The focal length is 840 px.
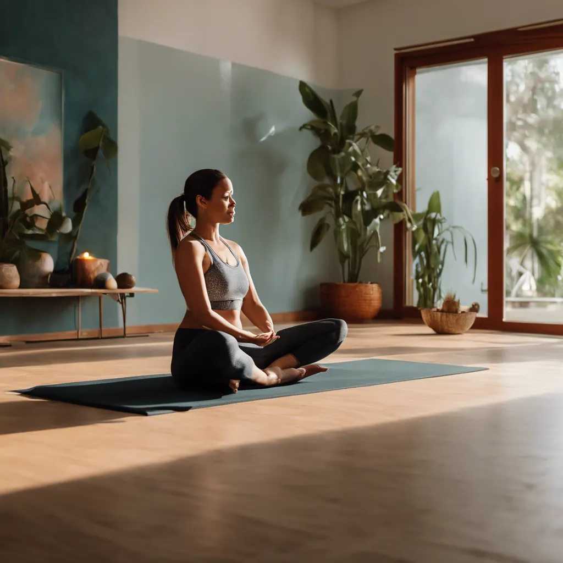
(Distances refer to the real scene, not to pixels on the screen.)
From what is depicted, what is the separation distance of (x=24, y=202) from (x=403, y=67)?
3535mm

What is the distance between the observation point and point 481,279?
6539 millimetres

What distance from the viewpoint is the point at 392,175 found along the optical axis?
6734 mm

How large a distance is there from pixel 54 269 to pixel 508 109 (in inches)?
140

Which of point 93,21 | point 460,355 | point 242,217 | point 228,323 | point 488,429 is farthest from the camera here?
point 242,217

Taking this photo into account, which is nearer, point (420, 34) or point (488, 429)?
point (488, 429)

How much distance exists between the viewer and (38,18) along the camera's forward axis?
521 centimetres

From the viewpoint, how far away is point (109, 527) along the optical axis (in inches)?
56.3

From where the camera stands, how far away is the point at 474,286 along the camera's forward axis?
6.57 metres

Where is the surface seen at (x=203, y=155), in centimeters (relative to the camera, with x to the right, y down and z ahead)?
(-58, -95, 628)

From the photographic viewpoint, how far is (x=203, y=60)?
629cm

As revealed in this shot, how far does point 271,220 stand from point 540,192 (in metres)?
2.13

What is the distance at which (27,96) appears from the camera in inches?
203

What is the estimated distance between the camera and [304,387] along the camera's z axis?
122 inches

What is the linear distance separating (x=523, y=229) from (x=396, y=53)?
193 cm

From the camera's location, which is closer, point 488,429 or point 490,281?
point 488,429

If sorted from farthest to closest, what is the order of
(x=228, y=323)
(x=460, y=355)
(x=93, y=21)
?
(x=93, y=21), (x=460, y=355), (x=228, y=323)

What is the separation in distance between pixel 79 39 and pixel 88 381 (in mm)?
2979

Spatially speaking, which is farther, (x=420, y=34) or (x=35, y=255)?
(x=420, y=34)

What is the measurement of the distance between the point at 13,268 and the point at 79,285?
0.49 m

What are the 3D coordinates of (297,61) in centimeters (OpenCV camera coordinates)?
(13, -188, 716)

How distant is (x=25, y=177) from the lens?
510cm

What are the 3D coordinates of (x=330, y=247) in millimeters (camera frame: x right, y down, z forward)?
(436, -308, 7508)
